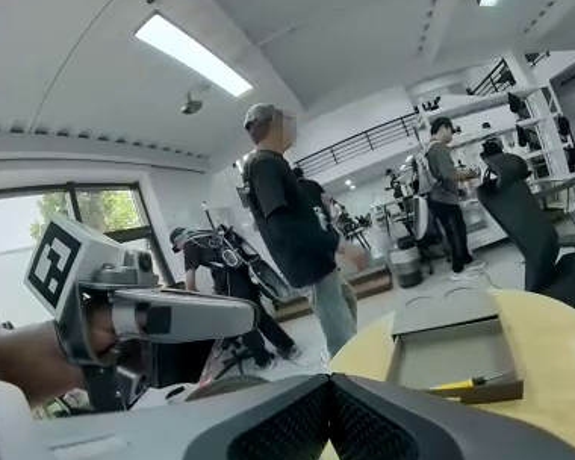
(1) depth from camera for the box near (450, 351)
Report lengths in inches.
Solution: 13 in
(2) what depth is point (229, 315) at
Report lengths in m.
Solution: 0.16 m
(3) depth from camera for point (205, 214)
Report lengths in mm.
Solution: 2983 mm
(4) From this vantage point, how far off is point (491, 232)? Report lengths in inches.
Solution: 92 in
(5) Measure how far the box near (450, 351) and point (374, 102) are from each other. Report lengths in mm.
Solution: 8483 mm
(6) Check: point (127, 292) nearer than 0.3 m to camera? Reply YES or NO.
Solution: YES
